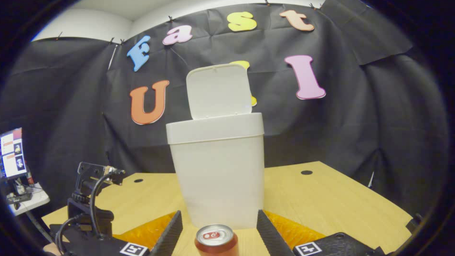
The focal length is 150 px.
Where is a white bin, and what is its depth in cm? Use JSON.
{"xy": [215, 141], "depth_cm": 27.0}
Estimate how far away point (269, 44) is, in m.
0.65
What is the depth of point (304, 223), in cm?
28.1
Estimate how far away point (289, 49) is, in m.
0.61
